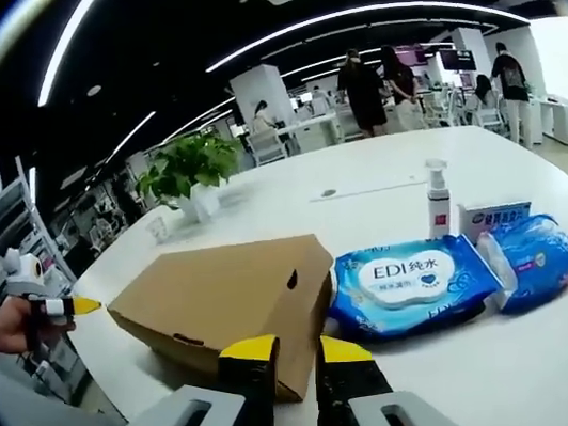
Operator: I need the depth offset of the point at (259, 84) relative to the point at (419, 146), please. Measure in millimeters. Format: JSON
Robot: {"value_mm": 4275}
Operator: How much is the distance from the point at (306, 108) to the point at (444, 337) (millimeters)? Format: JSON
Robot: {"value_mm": 5635}
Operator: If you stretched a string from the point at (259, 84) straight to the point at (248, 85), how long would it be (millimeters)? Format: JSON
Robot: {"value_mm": 308}
